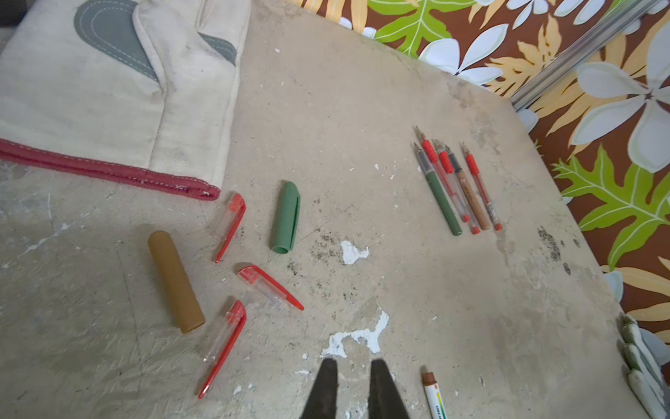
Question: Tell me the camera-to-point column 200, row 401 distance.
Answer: 17.0 centimetres.

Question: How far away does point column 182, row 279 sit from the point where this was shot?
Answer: 17.9 centimetres.

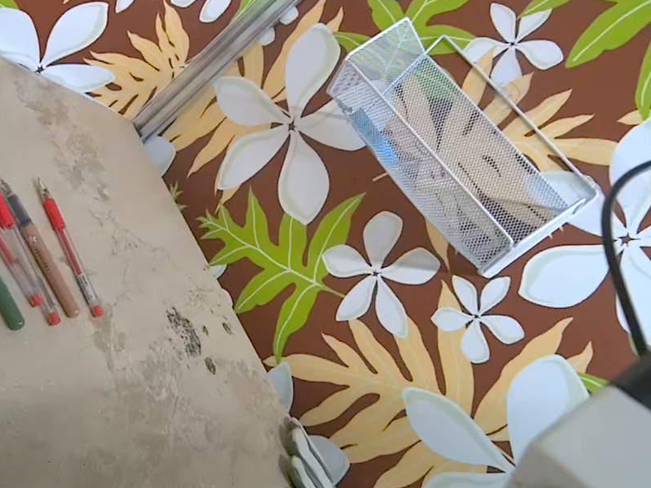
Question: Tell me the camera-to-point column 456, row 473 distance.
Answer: 70.5 centimetres.

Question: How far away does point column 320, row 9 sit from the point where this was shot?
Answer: 80.6 centimetres.

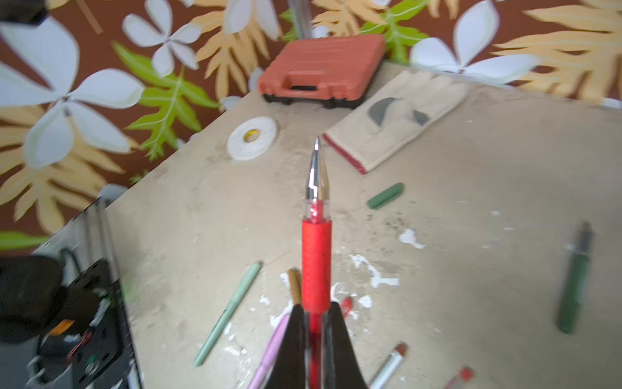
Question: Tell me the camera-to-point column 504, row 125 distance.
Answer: 34.5 centimetres.

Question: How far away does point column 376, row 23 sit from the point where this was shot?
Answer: 52.5 centimetres.

